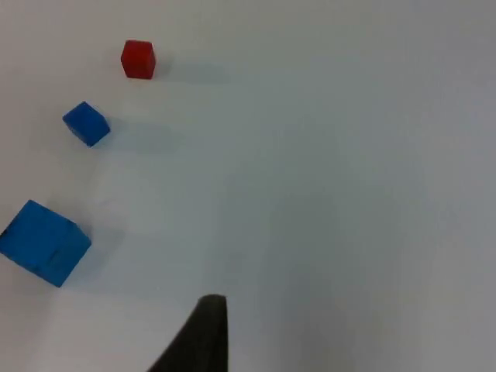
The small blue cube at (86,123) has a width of 3.4 cm.
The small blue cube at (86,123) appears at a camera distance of 47.6 cm.
